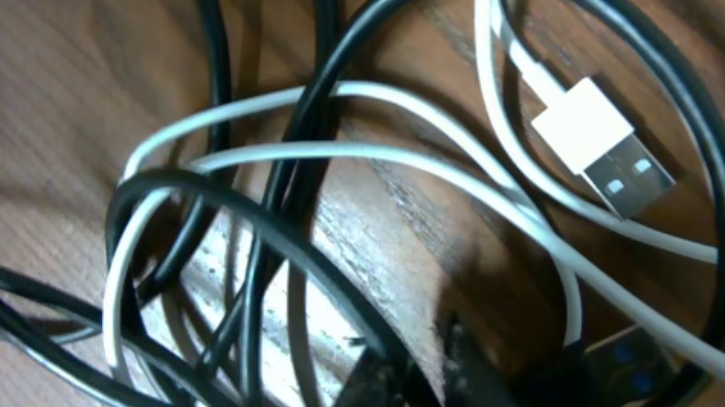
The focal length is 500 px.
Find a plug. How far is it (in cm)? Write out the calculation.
Position in the image: (582, 125)
Edge pixels: (559, 97), (647, 204)
Size in pixels = √((647 − 559)² + (204 − 97)²) = 139 px
True size ≈ 2.7 cm
Distance from the camera = focal length × true size ÷ size in pixels = 500 × 2.7 ÷ 139 = 9.7 cm
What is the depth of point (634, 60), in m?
0.095
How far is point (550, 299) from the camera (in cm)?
10.4
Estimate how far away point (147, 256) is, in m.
0.123
